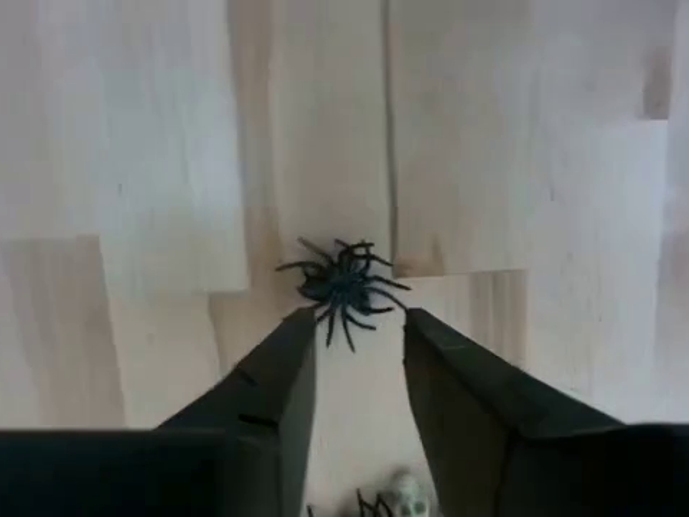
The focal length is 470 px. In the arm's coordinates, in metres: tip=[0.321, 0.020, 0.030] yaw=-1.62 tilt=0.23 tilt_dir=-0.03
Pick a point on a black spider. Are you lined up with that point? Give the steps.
Black spider: pixel (345, 287)
Going straight down, the gripper lands at: (360, 300)
Offset right in the image ≈ -0.005 m
Offset up in the image ≈ 0.004 m
Image right, in the arm's axes = (cos(yaw), sin(yaw)) = (cos(-1.62), sin(-1.62)) = (-0.049, -0.999)
Image up, in the arm's axes = (-sin(yaw), cos(yaw)) = (0.999, -0.049)
Move = offset right * image right + offset up * image up = -0.005 * (-0.049, -0.999) + 0.004 * (0.999, -0.049) = (0.004, 0.005) m
Goal = tip + move = (0.321, 0.020) + (0.004, 0.005) = (0.325, 0.025) m
Distance to move = sqrt(0.004^2 + 0.005^2) = 0.006 m
Lined up (within 0.02 m)? 0.006 < 0.02, so yes
